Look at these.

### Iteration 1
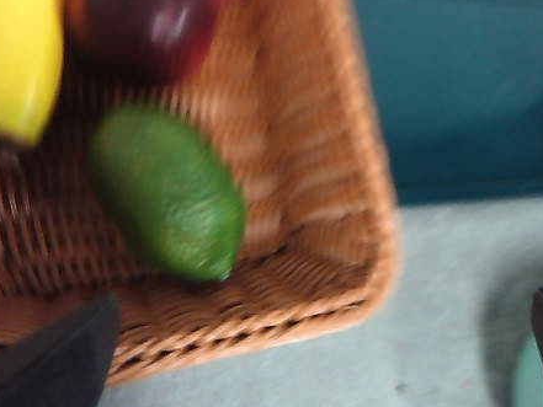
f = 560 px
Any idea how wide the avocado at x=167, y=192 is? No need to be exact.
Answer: 2 in.
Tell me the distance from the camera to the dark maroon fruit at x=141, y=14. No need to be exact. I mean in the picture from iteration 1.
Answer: 9 in.

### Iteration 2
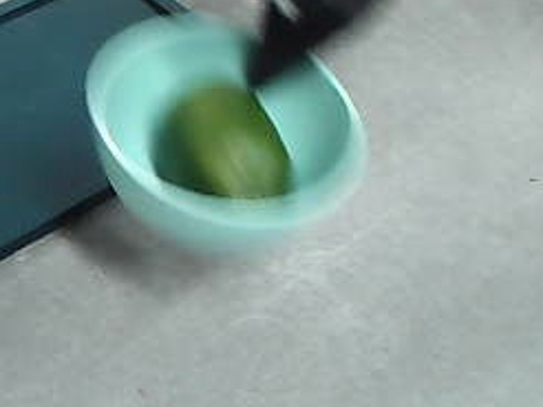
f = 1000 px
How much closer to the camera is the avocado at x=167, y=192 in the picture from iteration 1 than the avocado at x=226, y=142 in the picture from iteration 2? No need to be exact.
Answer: 10 in.
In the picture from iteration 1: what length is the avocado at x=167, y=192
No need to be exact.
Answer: 3 in.
